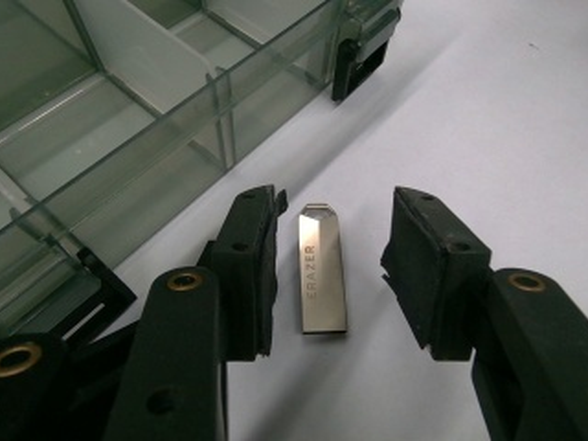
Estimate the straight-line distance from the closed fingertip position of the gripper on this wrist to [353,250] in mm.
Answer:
12

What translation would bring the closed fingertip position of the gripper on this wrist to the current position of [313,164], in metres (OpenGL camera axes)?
(-0.008, 0.021, -0.022)

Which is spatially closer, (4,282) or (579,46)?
(4,282)

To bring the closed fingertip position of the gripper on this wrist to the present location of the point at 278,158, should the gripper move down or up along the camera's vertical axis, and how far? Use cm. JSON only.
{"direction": "up", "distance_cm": 2.3}

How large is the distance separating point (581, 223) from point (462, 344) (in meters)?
0.09

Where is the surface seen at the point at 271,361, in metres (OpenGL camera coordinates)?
(-0.006, -0.037, -0.104)

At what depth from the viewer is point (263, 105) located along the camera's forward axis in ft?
0.38

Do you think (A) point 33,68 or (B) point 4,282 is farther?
(A) point 33,68

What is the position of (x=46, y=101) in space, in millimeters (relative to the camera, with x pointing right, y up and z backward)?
(-83, 40, -137)

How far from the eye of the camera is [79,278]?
86 millimetres

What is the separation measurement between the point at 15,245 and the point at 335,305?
73 mm

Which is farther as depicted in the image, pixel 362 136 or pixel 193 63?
pixel 362 136

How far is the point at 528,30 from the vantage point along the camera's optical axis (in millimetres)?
172

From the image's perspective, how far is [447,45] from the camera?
6.45 inches

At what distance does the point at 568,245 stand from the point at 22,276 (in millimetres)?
148

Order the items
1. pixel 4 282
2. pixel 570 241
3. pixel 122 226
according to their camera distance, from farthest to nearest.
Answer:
pixel 570 241 > pixel 122 226 > pixel 4 282

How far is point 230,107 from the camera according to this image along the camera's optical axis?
0.10 m

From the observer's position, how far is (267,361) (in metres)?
0.10

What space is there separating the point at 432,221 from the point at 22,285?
3.20 inches

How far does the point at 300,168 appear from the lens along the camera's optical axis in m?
0.13

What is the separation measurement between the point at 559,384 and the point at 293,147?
0.10 metres

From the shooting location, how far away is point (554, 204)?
131 mm

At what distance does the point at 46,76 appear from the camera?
133mm

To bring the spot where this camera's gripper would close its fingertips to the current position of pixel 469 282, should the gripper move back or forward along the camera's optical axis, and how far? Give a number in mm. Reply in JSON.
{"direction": "back", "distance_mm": 43}

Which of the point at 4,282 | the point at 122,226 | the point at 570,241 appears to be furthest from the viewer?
the point at 570,241

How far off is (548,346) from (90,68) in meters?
0.15

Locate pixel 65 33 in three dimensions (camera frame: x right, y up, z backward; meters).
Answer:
(-0.074, 0.060, -0.131)
